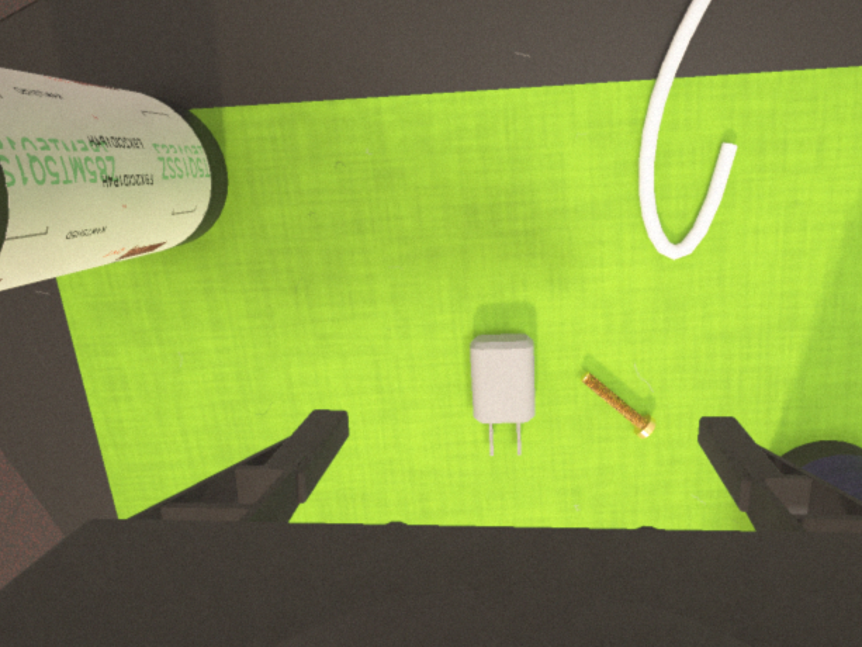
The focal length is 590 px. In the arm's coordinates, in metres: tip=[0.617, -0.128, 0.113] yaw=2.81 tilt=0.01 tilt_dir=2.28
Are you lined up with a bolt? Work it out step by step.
Bolt: pixel (625, 410)
Going straight down, the gripper lands at: (521, 309)
Error right in the picture ≈ 0.048 m
Error up in the picture ≈ -0.045 m
Picture right, in the arm's axes = (cos(yaw), sin(yaw)) = (cos(2.81), sin(2.81)) = (-0.946, 0.326)
Picture up, in the arm's axes = (-sin(yaw), cos(yaw)) = (-0.326, -0.946)
Move = error right * picture right + error up * picture up = 0.048 * (-0.946, 0.326) + (-0.045) * (-0.326, -0.946) = (-0.031, 0.058) m
New position = tip + move = (0.617, -0.128) + (-0.031, 0.058) = (0.586, -0.070) m
Length of the move = sqrt((-0.031)^2 + 0.058^2) = 0.066 m
Lined up (within 0.02 m)? 0.066 >= 0.02, so no
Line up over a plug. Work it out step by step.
Plug: pixel (502, 380)
Going straight down, the gripper lands at: (521, 309)
Error right in the picture ≈ -0.008 m
Error up in the picture ≈ -0.028 m
Picture right, in the arm's axes = (cos(yaw), sin(yaw)) = (cos(2.81), sin(2.81)) = (-0.946, 0.326)
Picture up, in the arm's axes = (-sin(yaw), cos(yaw)) = (-0.326, -0.946)
Move = error right * picture right + error up * picture up = -0.008 * (-0.946, 0.326) + (-0.028) * (-0.326, -0.946) = (0.017, 0.024) m
New position = tip + move = (0.617, -0.128) + (0.017, 0.024) = (0.634, -0.104) m
Length of the move = sqrt(0.017^2 + 0.024^2) = 0.029 m
Lined up already (within 0.02 m)? 0.029 >= 0.02, so no
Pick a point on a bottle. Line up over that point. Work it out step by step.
Bottle: pixel (54, 177)
Going straight down, the gripper lands at: (521, 309)
Error right in the picture ≈ -0.127 m
Error up in the picture ≈ 0.059 m
Picture right, in the arm's axes = (cos(yaw), sin(yaw)) = (cos(2.81), sin(2.81)) = (-0.946, 0.326)
Picture up, in the arm's axes = (-sin(yaw), cos(yaw)) = (-0.326, -0.946)
Move = error right * picture right + error up * picture up = -0.127 * (-0.946, 0.326) + 0.059 * (-0.326, -0.946) = (0.101, -0.097) m
New position = tip + move = (0.617, -0.128) + (0.101, -0.097) = (0.718, -0.225) m
Length of the move = sqrt(0.101^2 + (-0.097)^2) = 0.140 m
Lined up already (within 0.02 m)? 0.140 >= 0.02, so no
